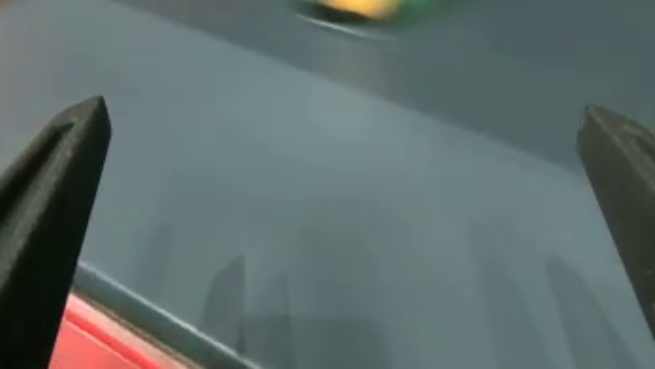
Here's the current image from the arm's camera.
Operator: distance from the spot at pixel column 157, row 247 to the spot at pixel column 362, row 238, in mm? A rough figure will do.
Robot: around 72 millimetres
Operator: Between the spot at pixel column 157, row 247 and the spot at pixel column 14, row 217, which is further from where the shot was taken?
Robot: the spot at pixel column 157, row 247
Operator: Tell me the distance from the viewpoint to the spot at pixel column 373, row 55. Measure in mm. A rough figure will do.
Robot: around 288 millimetres
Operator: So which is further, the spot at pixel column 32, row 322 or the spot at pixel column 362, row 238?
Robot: the spot at pixel column 362, row 238
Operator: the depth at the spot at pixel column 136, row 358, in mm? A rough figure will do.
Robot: around 194 millimetres
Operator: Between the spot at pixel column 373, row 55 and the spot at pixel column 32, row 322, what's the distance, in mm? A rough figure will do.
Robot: around 227 millimetres
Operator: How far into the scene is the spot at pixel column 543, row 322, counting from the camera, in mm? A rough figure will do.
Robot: around 203 millimetres
